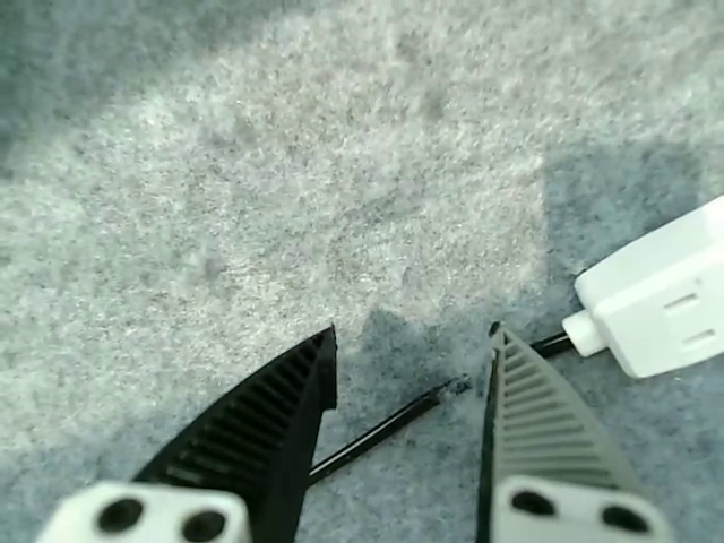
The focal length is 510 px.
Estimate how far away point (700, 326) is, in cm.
12.0
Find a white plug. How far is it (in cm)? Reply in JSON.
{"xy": [652, 300], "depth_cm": 11.9}
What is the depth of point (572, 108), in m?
0.120
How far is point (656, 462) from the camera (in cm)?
16.4
